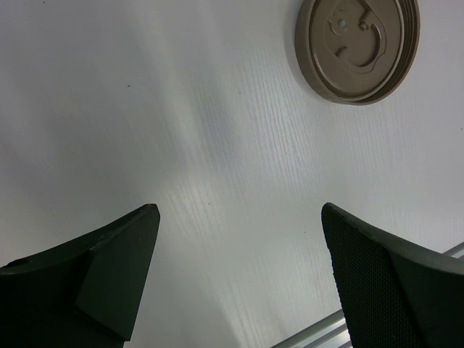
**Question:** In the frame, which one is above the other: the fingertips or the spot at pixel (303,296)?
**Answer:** The fingertips.

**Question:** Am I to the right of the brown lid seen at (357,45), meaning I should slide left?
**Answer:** No.

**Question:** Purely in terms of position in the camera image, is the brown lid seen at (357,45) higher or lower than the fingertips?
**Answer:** Higher.

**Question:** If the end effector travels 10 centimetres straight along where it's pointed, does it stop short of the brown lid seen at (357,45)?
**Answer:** Yes.

